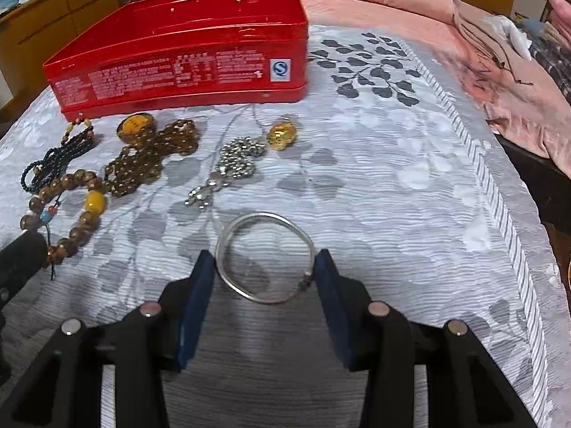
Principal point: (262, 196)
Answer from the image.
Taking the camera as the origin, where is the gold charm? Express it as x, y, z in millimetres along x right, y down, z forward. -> (13, -39, 188)
